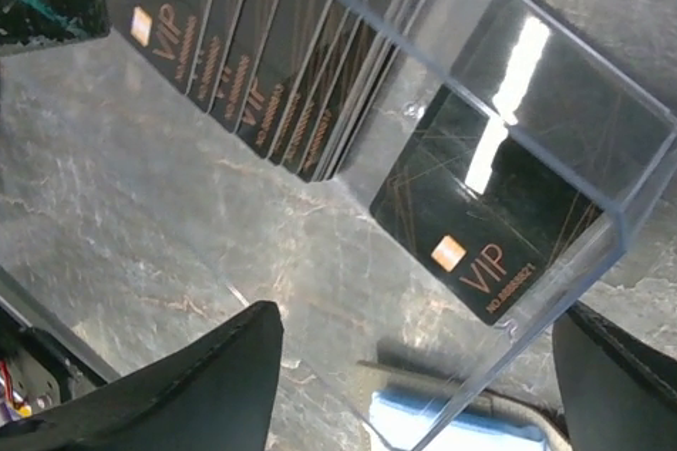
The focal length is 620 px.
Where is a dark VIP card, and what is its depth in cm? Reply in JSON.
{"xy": [481, 211], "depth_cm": 18.4}
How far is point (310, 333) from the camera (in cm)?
26.5
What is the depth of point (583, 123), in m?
0.154
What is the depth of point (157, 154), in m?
0.272
